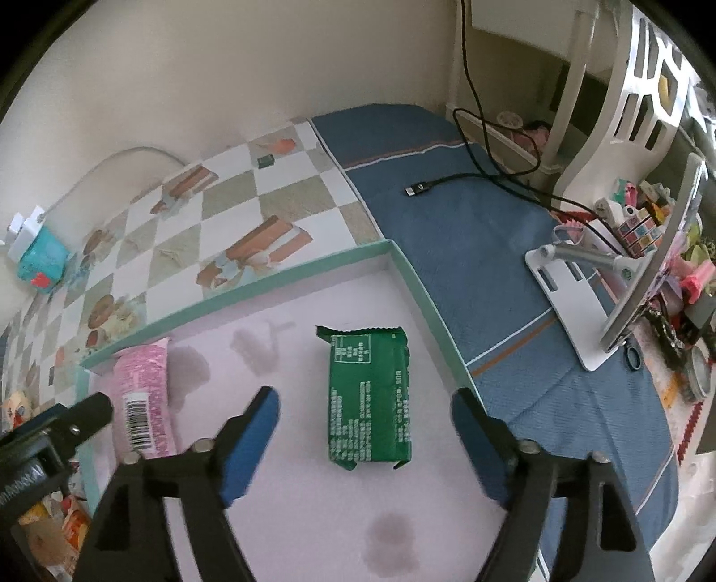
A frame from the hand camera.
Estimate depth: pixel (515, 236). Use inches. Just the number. 8.4
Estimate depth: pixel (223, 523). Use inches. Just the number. 1.6
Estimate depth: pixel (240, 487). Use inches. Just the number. 2.6
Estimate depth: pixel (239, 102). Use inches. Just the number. 10.4
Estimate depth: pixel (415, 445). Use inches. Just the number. 5.6
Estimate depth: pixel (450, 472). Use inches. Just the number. 5.3
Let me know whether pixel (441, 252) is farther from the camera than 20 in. No.
